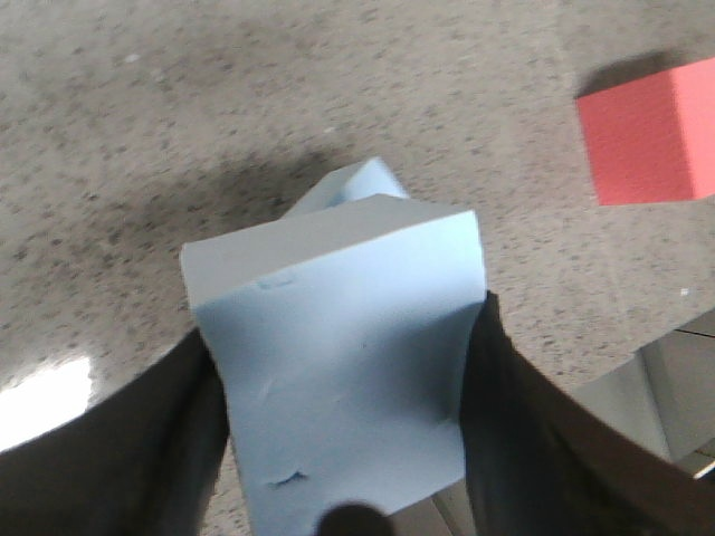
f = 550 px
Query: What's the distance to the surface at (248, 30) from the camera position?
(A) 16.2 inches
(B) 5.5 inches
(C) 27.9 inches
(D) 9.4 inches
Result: D
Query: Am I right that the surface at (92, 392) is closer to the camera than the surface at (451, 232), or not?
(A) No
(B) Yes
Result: A
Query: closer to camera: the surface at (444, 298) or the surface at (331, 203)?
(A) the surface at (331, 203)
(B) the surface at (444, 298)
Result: B
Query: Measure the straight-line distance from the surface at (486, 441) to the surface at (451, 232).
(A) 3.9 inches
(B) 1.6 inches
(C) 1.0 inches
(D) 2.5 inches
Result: B
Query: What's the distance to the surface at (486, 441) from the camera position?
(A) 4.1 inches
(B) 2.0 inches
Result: A
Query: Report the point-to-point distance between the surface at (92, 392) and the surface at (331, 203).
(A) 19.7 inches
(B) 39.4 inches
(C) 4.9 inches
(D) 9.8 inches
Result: C
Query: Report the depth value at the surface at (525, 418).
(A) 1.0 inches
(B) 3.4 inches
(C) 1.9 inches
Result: B
